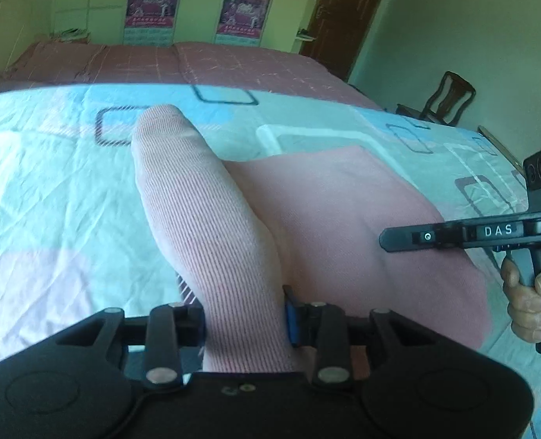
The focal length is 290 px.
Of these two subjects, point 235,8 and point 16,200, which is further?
point 235,8

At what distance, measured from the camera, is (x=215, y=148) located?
0.346m

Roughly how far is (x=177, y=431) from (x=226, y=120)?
0.407 metres

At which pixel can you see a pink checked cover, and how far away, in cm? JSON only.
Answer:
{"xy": [177, 63], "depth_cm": 130.0}

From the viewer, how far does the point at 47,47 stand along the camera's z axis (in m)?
1.073

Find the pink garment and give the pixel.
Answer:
[334, 216]

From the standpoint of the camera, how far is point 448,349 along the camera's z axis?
64 mm

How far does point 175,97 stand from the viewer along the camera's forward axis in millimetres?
415

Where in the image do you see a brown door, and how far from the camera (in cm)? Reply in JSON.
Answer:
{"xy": [350, 9], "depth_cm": 260.4}

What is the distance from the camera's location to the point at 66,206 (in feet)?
0.706

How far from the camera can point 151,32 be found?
1782mm

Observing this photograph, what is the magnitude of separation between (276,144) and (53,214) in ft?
0.959

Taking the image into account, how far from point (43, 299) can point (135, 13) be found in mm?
2323

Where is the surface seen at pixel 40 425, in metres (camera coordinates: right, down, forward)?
(-0.043, 0.040, 0.032)

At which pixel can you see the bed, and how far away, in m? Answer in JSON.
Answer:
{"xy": [21, 192], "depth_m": 0.202}

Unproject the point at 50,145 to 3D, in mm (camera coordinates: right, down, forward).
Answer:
(-249, -87, 256)

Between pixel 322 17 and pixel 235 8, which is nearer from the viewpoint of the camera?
pixel 235 8

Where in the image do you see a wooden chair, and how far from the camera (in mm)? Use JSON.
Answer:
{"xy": [448, 99], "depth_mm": 2232}

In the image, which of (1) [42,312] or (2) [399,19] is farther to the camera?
(2) [399,19]

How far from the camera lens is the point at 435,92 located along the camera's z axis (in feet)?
7.677

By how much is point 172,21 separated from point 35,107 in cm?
206.4

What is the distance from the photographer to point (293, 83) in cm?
132.4
